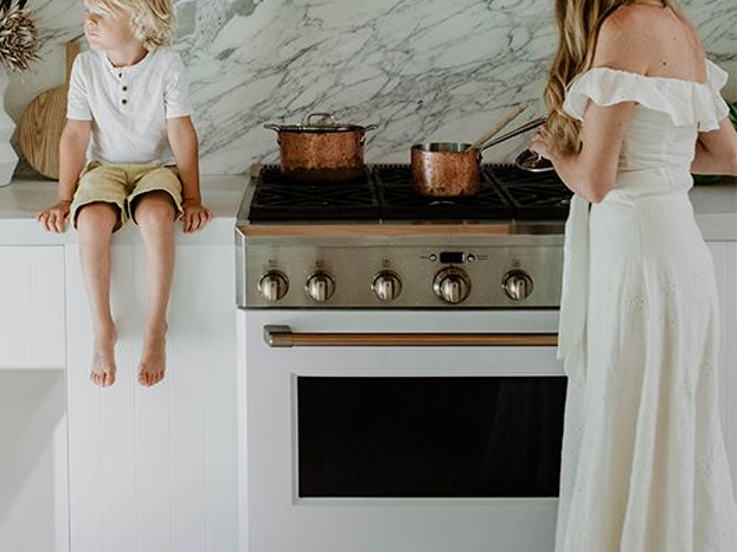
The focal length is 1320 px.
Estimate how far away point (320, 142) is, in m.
3.04
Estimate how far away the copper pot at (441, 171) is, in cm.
285.5
